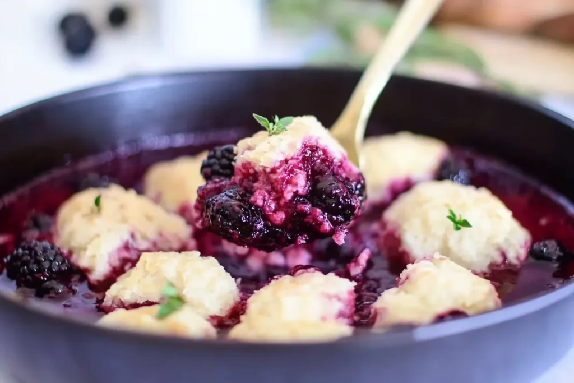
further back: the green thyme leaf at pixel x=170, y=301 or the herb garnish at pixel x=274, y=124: herb garnish
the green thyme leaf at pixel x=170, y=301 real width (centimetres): 0.8
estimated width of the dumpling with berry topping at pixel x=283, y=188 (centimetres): 6.0
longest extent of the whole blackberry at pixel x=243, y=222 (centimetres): 3.3
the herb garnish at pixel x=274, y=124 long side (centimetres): 1.4
